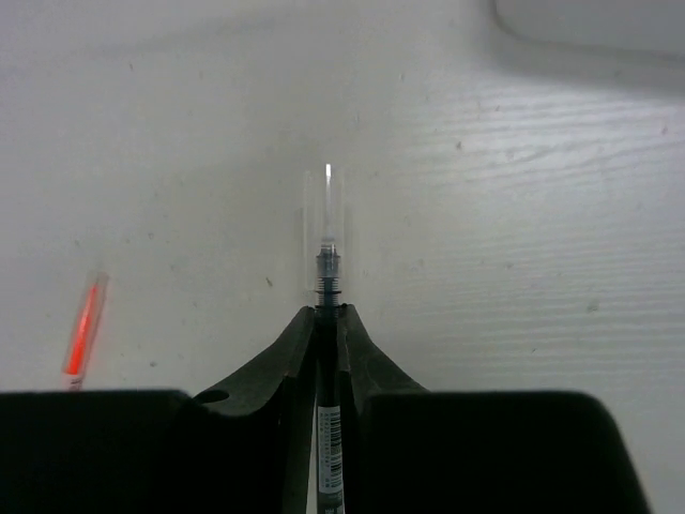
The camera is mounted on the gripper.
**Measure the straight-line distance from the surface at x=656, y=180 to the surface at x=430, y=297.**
Going straight from the surface at x=656, y=180 to the surface at x=430, y=297 covers 3.9 inches.

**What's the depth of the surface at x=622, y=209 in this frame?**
Measured from the camera, the surface at x=622, y=209 is 6.5 inches away.

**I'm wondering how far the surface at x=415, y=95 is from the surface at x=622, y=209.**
Measured in 3D, the distance from the surface at x=622, y=209 to the surface at x=415, y=95 is 3.8 inches.

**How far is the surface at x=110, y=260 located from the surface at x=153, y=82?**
In the real scene, the surface at x=110, y=260 and the surface at x=153, y=82 are separated by 3.8 inches, point to point.

